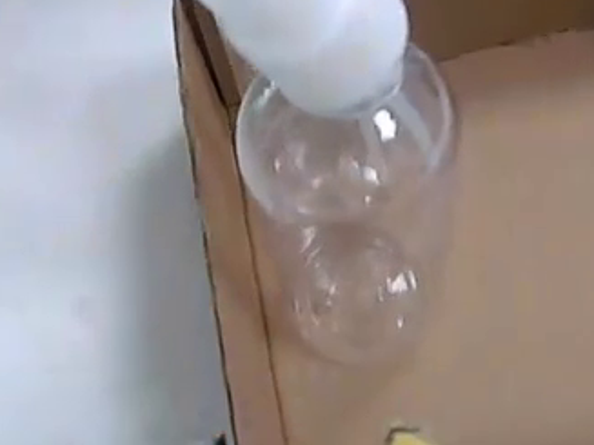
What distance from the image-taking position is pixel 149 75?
273 millimetres

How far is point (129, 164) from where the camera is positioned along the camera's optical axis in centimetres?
25.7

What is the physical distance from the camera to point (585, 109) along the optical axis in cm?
24.7

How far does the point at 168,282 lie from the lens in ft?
0.772

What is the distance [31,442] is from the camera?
8.62 inches

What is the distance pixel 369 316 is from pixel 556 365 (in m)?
0.050

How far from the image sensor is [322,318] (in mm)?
224

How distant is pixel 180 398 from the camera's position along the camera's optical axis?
0.218m

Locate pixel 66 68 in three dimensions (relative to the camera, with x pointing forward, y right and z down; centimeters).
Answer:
(28.3, -7.8, -5.2)

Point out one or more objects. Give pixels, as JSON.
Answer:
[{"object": "clear bottle", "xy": [340, 209]}]

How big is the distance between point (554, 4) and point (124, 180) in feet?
0.458

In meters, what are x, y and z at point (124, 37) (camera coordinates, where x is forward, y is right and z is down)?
(0.284, -0.058, -0.062)

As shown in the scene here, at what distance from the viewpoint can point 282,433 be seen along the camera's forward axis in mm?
211

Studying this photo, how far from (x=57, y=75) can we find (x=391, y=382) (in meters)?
0.155

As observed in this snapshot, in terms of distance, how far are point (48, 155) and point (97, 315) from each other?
62mm
